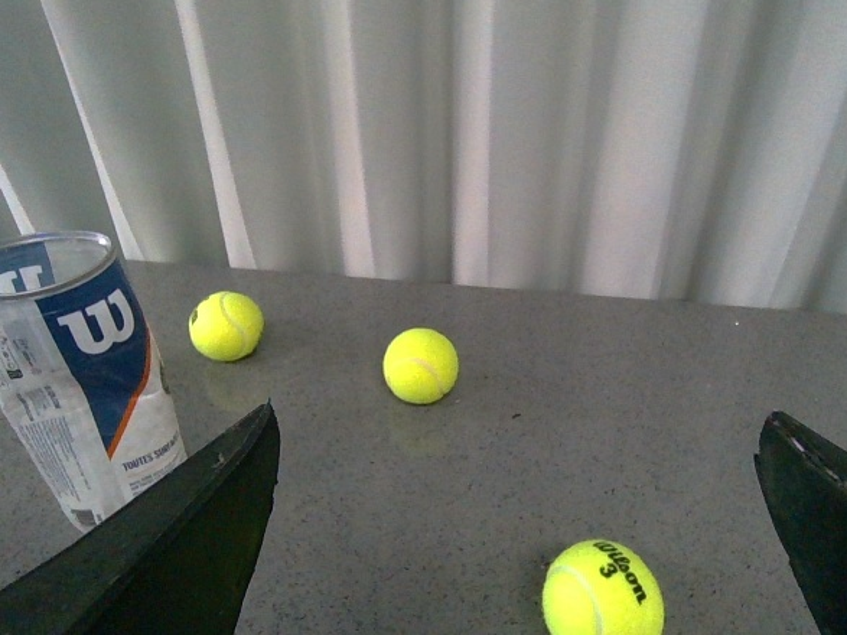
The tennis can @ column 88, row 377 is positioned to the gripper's left.
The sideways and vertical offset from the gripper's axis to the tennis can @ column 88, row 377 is 19.9cm to the left and 11.2cm down.
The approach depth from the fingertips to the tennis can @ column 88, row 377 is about 15.5cm.
